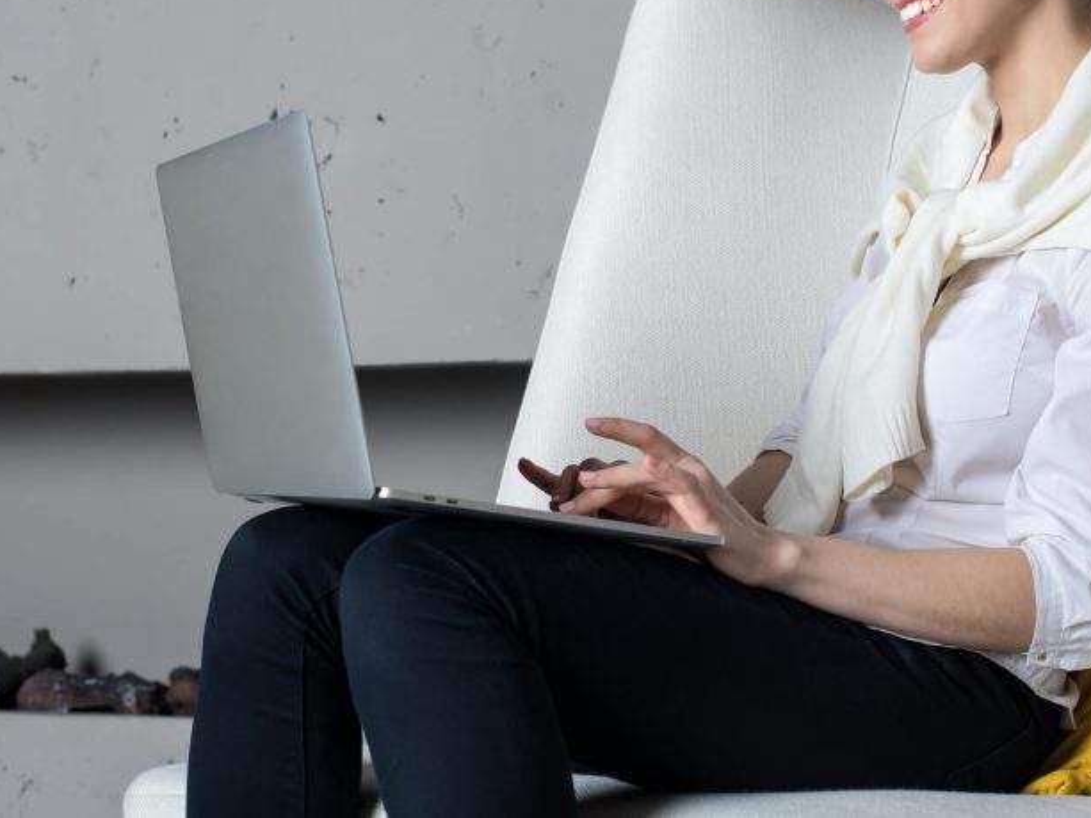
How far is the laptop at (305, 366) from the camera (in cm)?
112.9
